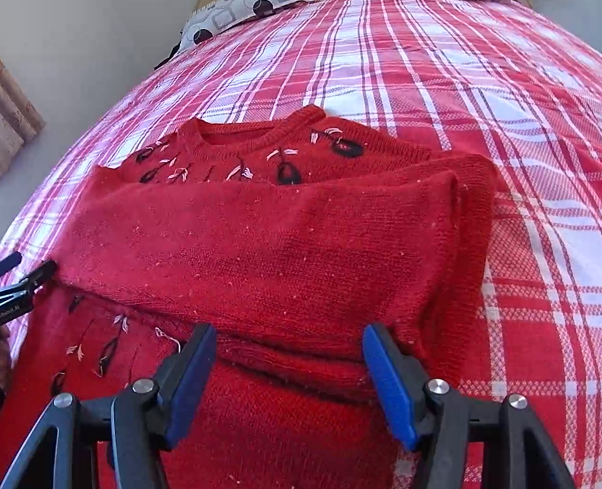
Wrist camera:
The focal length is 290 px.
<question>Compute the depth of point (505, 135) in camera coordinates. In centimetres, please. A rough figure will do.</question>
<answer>Point (505, 135) sits 18 cm from the camera.</answer>
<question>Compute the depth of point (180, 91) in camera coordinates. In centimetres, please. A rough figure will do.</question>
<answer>Point (180, 91) sits 51 cm from the camera.</answer>
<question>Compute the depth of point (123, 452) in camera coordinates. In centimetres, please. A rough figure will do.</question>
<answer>Point (123, 452) sits 4 cm from the camera.</answer>
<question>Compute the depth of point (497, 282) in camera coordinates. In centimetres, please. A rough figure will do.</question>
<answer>Point (497, 282) sits 12 cm from the camera.</answer>
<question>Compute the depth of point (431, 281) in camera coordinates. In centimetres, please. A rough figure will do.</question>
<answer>Point (431, 281) sits 11 cm from the camera.</answer>
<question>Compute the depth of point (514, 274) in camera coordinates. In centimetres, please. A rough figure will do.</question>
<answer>Point (514, 274) sits 12 cm from the camera.</answer>
